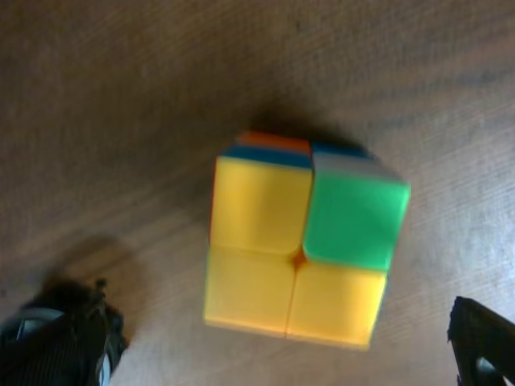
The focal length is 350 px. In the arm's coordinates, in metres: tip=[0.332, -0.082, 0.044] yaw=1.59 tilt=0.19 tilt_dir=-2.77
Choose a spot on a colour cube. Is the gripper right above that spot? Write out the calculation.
Colour cube: at (310, 202)
Where the gripper would land: (270, 310)
Gap right in the picture ~ 0.011 m
Gap up in the picture ~ 0.033 m
Picture right, in the arm's axes = (cos(yaw), sin(yaw)) = (cos(1.59), sin(1.59)) = (-0.019, 1.000)
Picture up, in the arm's axes = (-sin(yaw), cos(yaw)) = (-1.000, -0.019)
Move = gap right * picture right + gap up * picture up = 0.011 * (-0.019, 1.000) + 0.033 * (-1.000, -0.019) = (-0.033, 0.010) m
Goal = tip + move = (0.332, -0.082) + (-0.033, 0.010) = (0.299, -0.072) m
Distance to move = sqrt((-0.033)**2 + 0.010**2) = 0.034 m
Lined up (within 0.02 m)? 0.034 >= 0.02, so no
